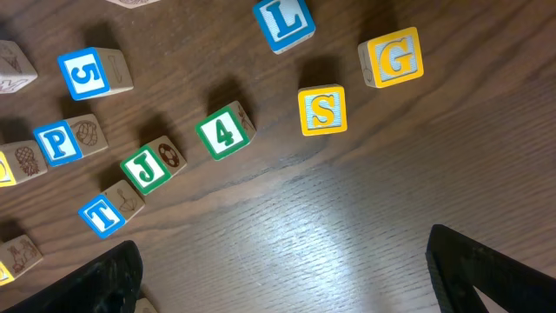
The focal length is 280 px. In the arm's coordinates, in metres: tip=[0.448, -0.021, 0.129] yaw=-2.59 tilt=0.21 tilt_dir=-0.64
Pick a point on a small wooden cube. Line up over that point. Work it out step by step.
Small wooden cube: at (18, 73)
Going straight down, the gripper lands at: (289, 158)
Error right in the picture ≈ -0.203 m
Error up in the picture ≈ 0.066 m
Picture right, in the arm's axes = (cos(yaw), sin(yaw)) = (cos(-2.59), sin(-2.59)) = (-0.852, -0.524)
Picture up, in the arm's axes = (-sin(yaw), cos(yaw)) = (0.524, -0.852)
Move = error right × picture right + error up × picture up = -0.203 × (-0.852, -0.524) + 0.066 × (0.524, -0.852) = (0.208, 0.050) m
Goal = tip + move = (0.448, -0.021) + (0.208, 0.050) = (0.656, 0.029) m
Length of the move = √(0.208² + 0.050²) = 0.214 m
Lined up already (within 0.02 m)? 0.214 ≥ 0.02, so no
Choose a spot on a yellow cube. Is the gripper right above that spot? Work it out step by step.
Yellow cube: at (391, 57)
Going straight down, the gripper lands at: (289, 158)
Error right in the picture ≈ 0.063 m
Error up in the picture ≈ 0.074 m
Picture right, in the arm's axes = (cos(yaw), sin(yaw)) = (cos(-2.59), sin(-2.59)) = (-0.852, -0.524)
Picture up, in the arm's axes = (-sin(yaw), cos(yaw)) = (0.524, -0.852)
Move = error right × picture right + error up × picture up = 0.063 × (-0.852, -0.524) + 0.074 × (0.524, -0.852) = (-0.015, -0.096) m
Goal = tip + move = (0.448, -0.021) + (-0.015, -0.096) = (0.433, -0.117) m
Length of the move = √((-0.015)² + (-0.096)²) = 0.097 m
Lined up (within 0.02 m)? 0.097 ≥ 0.02, so no
